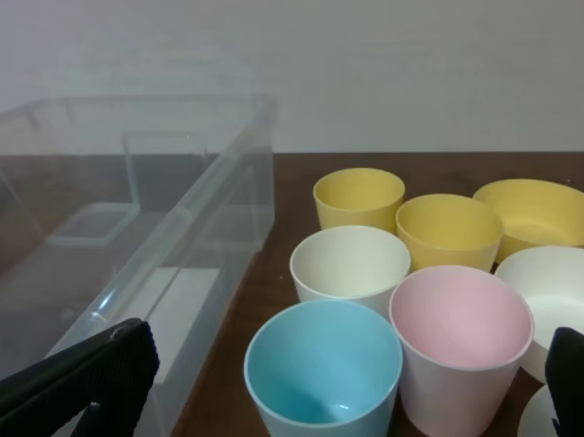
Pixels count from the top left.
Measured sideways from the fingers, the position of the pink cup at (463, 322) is 2.9 in right.
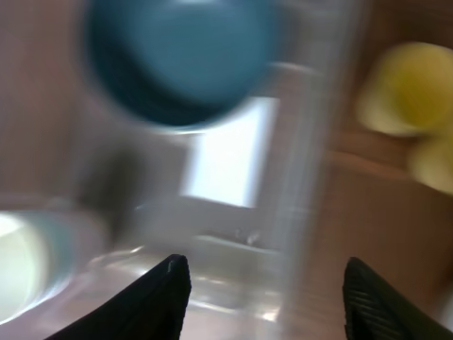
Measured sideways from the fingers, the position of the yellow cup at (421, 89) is 5.5 in right.
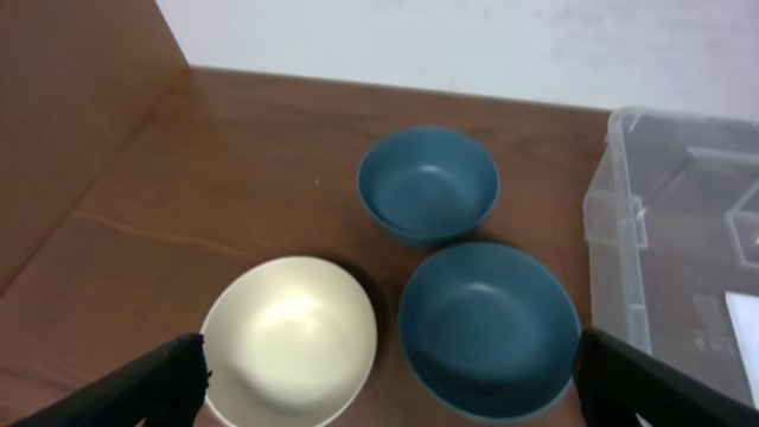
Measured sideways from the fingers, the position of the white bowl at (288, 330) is 4.1 in left.
